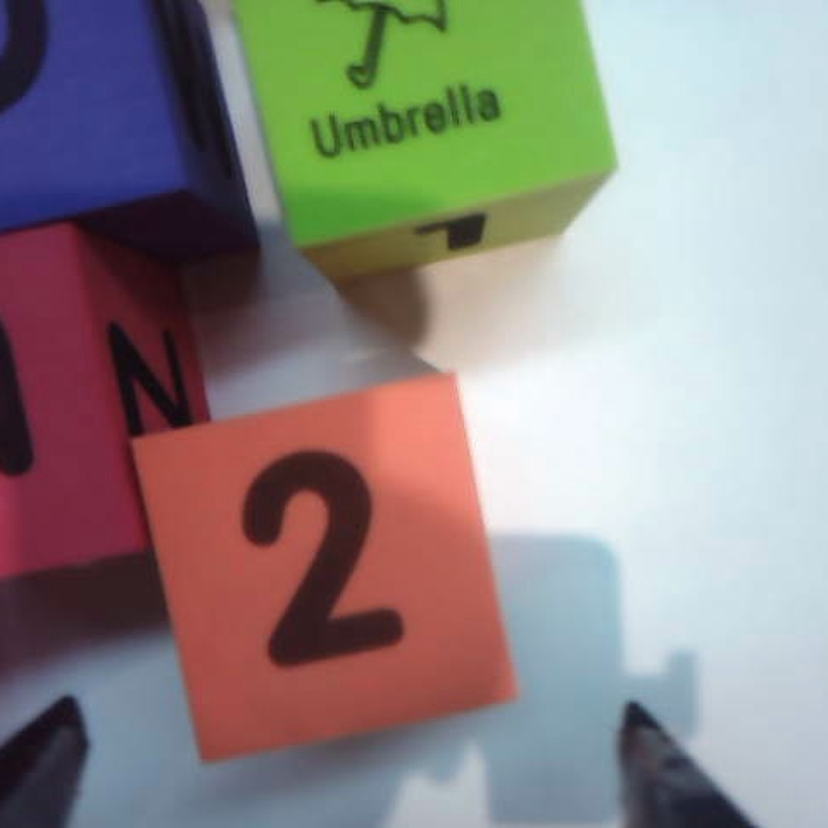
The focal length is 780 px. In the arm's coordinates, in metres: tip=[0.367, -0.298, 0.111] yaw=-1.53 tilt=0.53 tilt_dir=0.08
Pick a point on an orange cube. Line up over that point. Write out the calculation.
Orange cube: pixel (325, 566)
Where the gripper would land: (364, 673)
Offset right in the image: about -0.006 m
Offset up in the image: about 0.016 m
Image right, in the arm's axes = (cos(yaw), sin(yaw)) = (cos(-1.53), sin(-1.53)) = (0.041, -0.999)
Image up, in the arm's axes = (-sin(yaw), cos(yaw)) = (0.999, 0.041)
Move = offset right * image right + offset up * image up = -0.006 * (0.041, -0.999) + 0.016 * (0.999, 0.041) = (0.016, 0.007) m
New position = tip + move = (0.367, -0.298) + (0.016, 0.007) = (0.383, -0.291) m
Length of the move = sqrt(0.016^2 + 0.007^2) = 0.017 m
Lined up to begin with (within 0.02 m)? 0.017 < 0.02, so yes
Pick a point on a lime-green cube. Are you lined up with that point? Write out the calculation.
Lime-green cube: pixel (426, 130)
Where the gripper would land: (364, 673)
Offset right in the image: about 0.007 m
Offset up in the image: about 0.081 m
Image right, in the arm's axes = (cos(yaw), sin(yaw)) = (cos(-1.53), sin(-1.53)) = (0.041, -0.999)
Image up, in the arm's axes = (-sin(yaw), cos(yaw)) = (0.999, 0.041)
Move = offset right * image right + offset up * image up = 0.007 * (0.041, -0.999) + 0.081 * (0.999, 0.041) = (0.081, -0.004) m
New position = tip + move = (0.367, -0.298) + (0.081, -0.004) = (0.448, -0.302) m
Length of the move = sqrt(0.081^2 + (-0.004)^2) = 0.081 m
Lined up (within 0.02 m)? 0.081 >= 0.02, so no
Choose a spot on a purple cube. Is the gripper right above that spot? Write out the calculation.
Purple cube: pixel (21, 112)
Where the gripper would land: (364, 673)
Offset right in the image: about -0.052 m
Offset up in the image: about 0.081 m
Image right, in the arm's axes = (cos(yaw), sin(yaw)) = (cos(-1.53), sin(-1.53)) = (0.041, -0.999)
Image up, in the arm's axes = (-sin(yaw), cos(yaw)) = (0.999, 0.041)
Move = offset right * image right + offset up * image up = -0.052 * (0.041, -0.999) + 0.081 * (0.999, 0.041) = (0.079, 0.055) m
New position = tip + move = (0.367, -0.298) + (0.079, 0.055) = (0.446, -0.243) m
Length of the move = sqrt(0.079^2 + 0.055^2) = 0.096 m
Lined up (within 0.02 m)? 0.096 >= 0.02, so no
